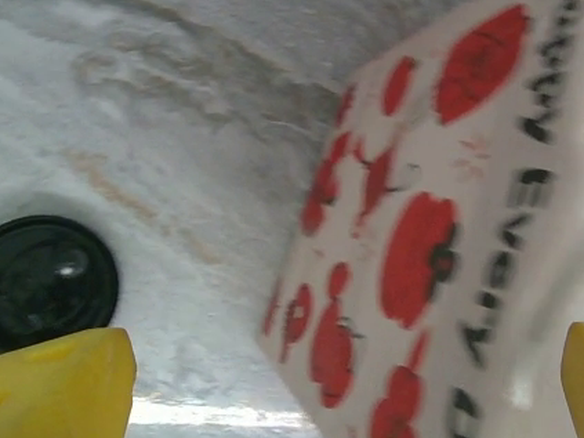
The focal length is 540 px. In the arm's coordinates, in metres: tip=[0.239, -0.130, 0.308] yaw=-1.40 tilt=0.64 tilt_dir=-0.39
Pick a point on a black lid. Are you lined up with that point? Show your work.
Black lid: pixel (37, 279)
Going straight down, the gripper lands at: (185, 239)
Gap right in the image ≈ -0.088 m
Gap up in the image ≈ -0.022 m
Image right, in the arm's axes = (cos(yaw), sin(yaw)) = (cos(-1.40), sin(-1.40)) = (0.170, -0.985)
Image up, in the arm's axes = (-sin(yaw), cos(yaw)) = (0.985, 0.170)
Move = gap right × image right + gap up × image up = -0.088 × (0.170, -0.985) + (-0.022) × (0.985, 0.170) = (-0.037, 0.083) m
Goal = tip + move = (0.239, -0.130) + (-0.037, 0.083) = (0.202, -0.047) m
Length of the move = √((-0.037)² + 0.083²) = 0.091 m
Lined up (within 0.02 m)? 0.091 ≥ 0.02, so no
